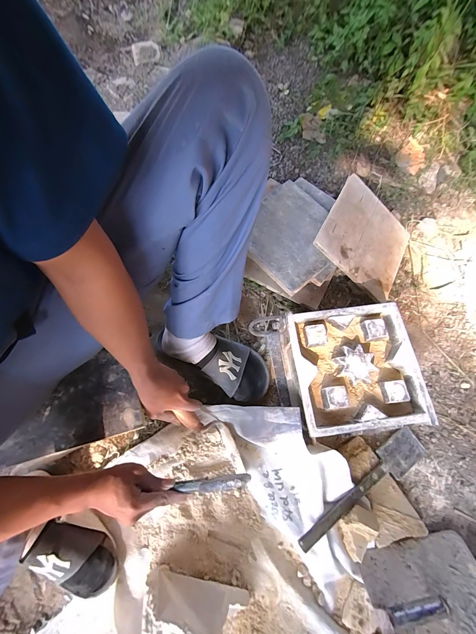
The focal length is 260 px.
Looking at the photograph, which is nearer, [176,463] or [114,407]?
[114,407]

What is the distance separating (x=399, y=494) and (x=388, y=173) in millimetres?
858

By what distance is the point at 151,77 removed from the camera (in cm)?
89.3

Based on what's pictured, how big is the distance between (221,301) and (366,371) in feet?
1.00

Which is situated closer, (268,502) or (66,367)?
(66,367)

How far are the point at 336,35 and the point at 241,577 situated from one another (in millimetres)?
1418

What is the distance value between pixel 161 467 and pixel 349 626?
43.0 centimetres

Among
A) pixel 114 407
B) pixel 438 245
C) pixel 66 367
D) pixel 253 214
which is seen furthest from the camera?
pixel 438 245

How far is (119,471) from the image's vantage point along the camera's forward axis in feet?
1.39

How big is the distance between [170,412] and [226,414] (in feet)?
0.36

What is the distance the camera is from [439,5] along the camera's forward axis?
29.08 inches

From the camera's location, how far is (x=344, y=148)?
32.28 inches

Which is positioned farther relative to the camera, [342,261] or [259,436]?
[342,261]

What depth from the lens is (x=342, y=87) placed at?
90.3cm

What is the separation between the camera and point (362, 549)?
46.0 cm

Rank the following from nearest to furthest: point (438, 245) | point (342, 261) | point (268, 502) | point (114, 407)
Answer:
point (114, 407), point (268, 502), point (342, 261), point (438, 245)

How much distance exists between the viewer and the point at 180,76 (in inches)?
10.49

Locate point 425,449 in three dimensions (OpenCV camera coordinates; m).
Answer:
(0.402, 0.285, 0.561)

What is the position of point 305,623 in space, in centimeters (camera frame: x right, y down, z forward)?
(12.1, 54.7, 46.5)

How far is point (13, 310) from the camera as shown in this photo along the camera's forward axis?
0.29m

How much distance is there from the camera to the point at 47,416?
459mm

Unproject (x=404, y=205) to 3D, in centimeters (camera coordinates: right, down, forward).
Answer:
(49.8, -33.2, 77.9)

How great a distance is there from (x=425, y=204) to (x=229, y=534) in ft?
3.28
